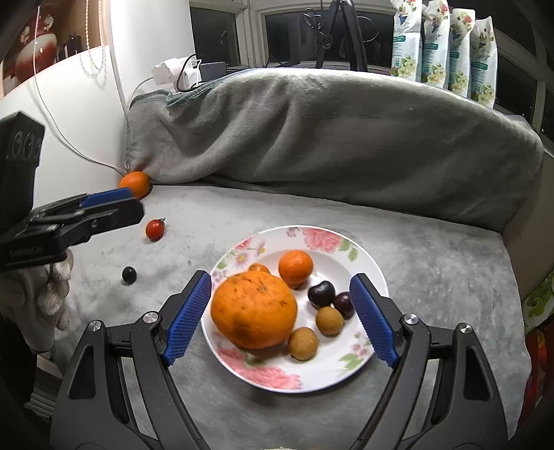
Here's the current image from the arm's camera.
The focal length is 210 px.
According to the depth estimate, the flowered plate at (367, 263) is 205 mm from the camera.
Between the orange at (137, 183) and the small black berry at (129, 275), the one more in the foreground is the small black berry.
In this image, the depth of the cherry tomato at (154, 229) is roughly 293 mm.
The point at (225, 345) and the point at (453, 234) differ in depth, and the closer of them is the point at (225, 345).
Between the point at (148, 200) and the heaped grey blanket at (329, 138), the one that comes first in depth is the heaped grey blanket at (329, 138).
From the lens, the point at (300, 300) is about 209 mm away.
